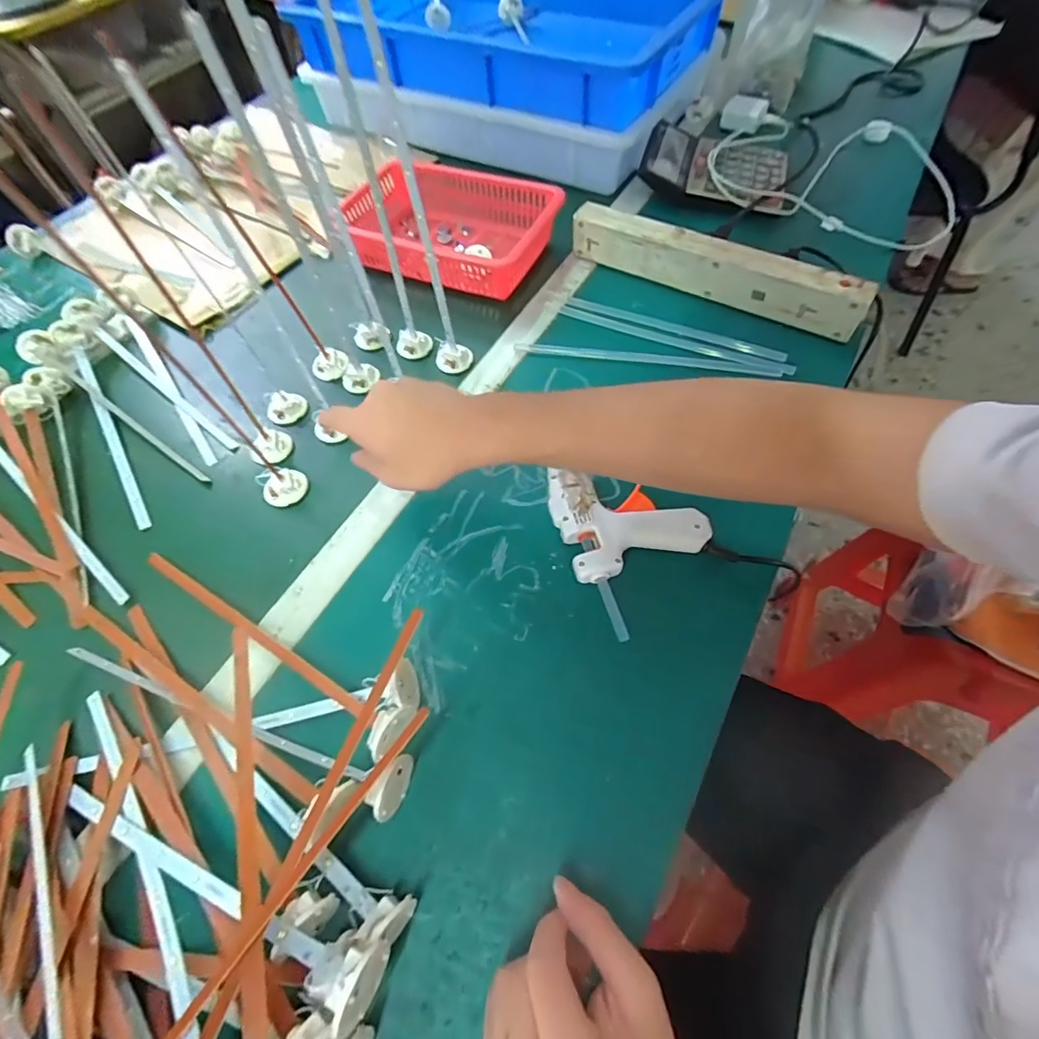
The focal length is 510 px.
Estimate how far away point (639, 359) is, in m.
0.518
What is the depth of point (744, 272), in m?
0.530
